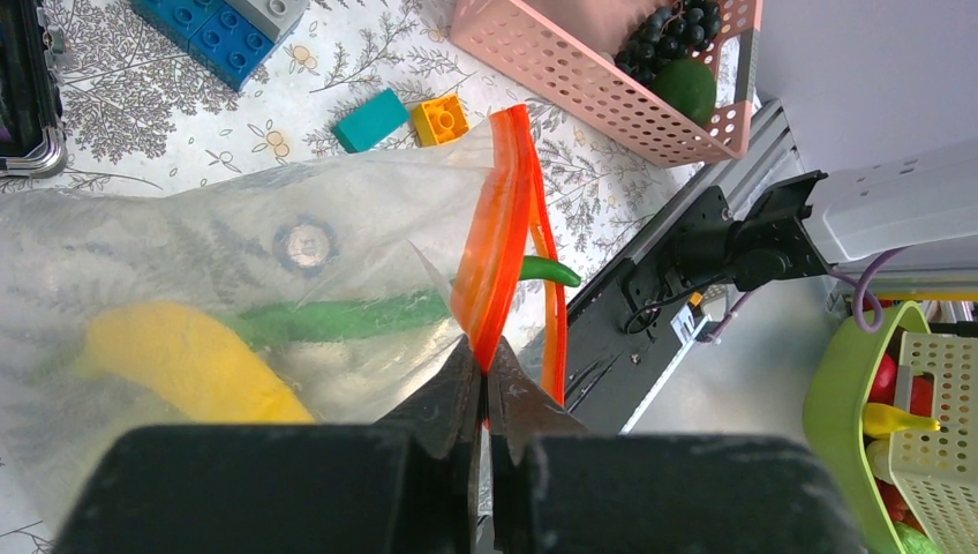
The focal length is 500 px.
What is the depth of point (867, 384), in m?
0.599
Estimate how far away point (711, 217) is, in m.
0.551
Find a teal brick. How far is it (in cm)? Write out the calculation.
Location: (368, 126)
Opposite edges: (341, 145), (401, 101)
Size in the image = √((401 - 341)² + (145 - 101)²) = 74 px
Physical size ≈ 5.3 cm
Distance = focal length · physical size / size in the image = 500 · 5.3 / 74 = 35.8 cm
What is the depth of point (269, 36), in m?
0.286
